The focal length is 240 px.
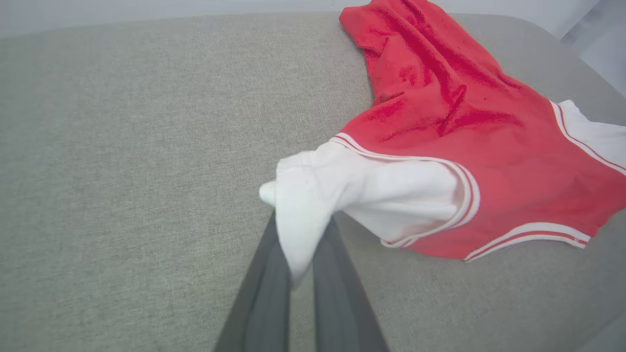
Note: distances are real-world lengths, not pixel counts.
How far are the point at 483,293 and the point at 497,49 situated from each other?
37.3 centimetres

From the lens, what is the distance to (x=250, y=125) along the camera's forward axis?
9.00 inches

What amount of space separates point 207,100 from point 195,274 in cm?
16.1

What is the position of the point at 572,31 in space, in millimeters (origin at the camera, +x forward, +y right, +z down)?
(768, 914, -481)

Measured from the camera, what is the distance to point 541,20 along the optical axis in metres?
0.703

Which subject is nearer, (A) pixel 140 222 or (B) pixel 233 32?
(A) pixel 140 222

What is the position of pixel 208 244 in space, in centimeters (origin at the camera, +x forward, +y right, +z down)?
(17.4, -7.6, 5.6)

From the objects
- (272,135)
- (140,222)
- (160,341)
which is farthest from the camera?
(272,135)

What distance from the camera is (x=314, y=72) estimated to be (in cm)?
27.8

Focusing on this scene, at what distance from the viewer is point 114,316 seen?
14.6 cm

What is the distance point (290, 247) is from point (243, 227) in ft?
0.404

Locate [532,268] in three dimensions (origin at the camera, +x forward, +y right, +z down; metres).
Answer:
(0.208, 0.202, 0.091)

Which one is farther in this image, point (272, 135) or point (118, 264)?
point (272, 135)

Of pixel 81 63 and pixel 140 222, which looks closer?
pixel 140 222

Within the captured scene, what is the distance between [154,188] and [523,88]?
427 mm

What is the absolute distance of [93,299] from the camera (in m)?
0.148

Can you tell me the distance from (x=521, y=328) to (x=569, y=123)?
26.0 cm

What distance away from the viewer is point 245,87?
0.253 m

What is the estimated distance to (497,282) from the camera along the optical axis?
0.648 feet

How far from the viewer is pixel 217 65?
268mm

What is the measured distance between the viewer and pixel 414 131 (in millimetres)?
247

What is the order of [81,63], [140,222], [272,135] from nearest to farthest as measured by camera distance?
[140,222] → [272,135] → [81,63]
